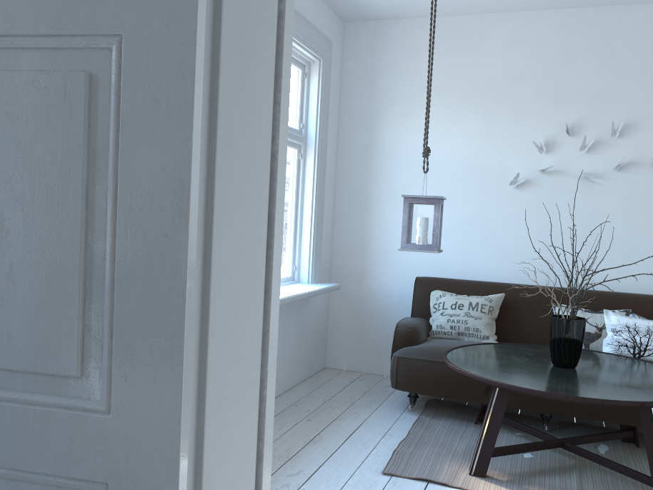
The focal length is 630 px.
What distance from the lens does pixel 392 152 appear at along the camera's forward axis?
5.02 metres

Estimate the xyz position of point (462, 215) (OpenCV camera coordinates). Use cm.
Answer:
(103, -22, 485)

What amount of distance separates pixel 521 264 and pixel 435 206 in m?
1.47

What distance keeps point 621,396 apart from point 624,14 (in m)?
2.87

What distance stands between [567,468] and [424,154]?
185cm

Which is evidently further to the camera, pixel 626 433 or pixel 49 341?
pixel 626 433

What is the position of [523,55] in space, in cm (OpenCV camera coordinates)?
(143, -138, 469)

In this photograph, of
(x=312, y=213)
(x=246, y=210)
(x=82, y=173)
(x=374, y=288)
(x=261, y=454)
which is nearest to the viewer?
(x=82, y=173)

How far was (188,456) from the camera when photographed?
1.05 m

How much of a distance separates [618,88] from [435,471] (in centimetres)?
300

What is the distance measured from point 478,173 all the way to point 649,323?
158 cm

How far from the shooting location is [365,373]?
16.8 feet

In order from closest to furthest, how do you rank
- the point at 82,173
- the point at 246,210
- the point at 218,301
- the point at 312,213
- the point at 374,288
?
the point at 82,173 → the point at 218,301 → the point at 246,210 → the point at 312,213 → the point at 374,288

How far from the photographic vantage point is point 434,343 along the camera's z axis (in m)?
4.15

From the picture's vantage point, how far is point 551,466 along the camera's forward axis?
3283mm

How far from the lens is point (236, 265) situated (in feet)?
3.74

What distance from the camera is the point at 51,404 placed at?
3.38ft

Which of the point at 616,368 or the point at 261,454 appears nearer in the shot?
the point at 261,454

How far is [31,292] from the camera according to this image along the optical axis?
1.03 meters

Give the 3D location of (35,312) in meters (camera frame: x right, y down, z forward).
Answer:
(-0.48, 0.11, 1.03)

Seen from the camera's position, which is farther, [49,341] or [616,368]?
[616,368]

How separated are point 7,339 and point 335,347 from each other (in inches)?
168

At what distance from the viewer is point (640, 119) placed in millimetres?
4442
